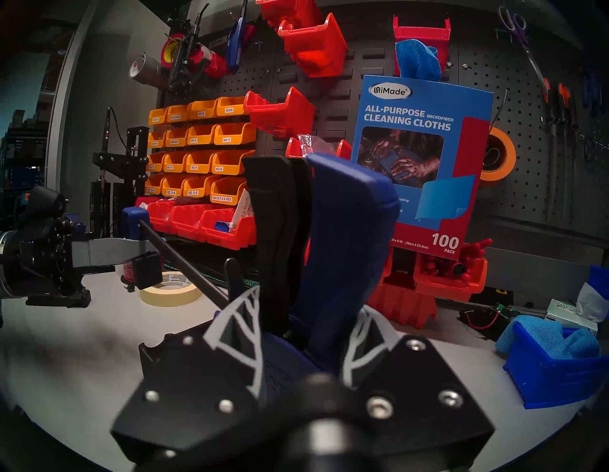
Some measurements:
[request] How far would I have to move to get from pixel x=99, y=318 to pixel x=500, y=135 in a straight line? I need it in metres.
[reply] Around 0.769 m.
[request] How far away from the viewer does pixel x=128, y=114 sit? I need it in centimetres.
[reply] I'd estimate 99.6 cm.
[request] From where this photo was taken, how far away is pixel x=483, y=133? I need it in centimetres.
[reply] Around 26.3 cm.
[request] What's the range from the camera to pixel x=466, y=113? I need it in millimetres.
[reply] The depth is 266 mm.
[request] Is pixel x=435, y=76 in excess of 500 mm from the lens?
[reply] Nope
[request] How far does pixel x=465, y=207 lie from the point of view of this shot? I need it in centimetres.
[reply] It's 29.0 cm away.
